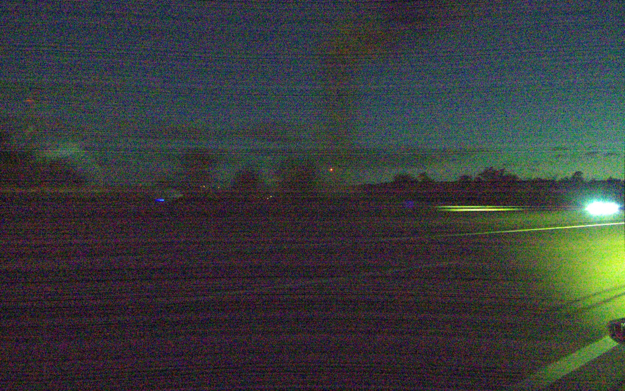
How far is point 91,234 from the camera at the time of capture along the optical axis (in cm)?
802

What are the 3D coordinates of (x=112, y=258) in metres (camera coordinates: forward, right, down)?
(7.33, -4.64, 1.33)

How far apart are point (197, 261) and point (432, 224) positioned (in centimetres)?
1077

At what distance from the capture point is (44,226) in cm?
755

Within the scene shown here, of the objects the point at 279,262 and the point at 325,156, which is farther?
the point at 325,156

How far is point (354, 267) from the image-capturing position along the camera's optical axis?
22.5 feet

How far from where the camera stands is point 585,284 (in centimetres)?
586

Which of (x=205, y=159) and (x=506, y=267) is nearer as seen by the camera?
(x=506, y=267)

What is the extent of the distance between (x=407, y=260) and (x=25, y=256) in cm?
873

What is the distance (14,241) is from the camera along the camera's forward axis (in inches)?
287

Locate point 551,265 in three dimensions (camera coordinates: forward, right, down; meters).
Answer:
(7.58, 5.59, 1.53)

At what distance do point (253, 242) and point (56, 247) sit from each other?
481 cm

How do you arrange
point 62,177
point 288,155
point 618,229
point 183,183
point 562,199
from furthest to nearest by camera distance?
point 562,199
point 288,155
point 183,183
point 62,177
point 618,229

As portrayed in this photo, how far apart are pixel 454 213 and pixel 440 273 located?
9.86m

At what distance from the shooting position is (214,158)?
35166mm

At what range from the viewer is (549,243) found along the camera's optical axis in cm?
1133

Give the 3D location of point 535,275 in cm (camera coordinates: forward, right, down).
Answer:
(656, 452, 153)

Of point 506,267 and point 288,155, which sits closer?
point 506,267

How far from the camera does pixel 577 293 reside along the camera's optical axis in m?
5.30

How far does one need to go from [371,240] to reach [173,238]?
6.27 metres

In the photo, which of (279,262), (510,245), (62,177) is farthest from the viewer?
(62,177)

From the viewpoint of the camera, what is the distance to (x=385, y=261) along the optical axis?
25.2ft

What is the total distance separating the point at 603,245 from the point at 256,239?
11.8 metres
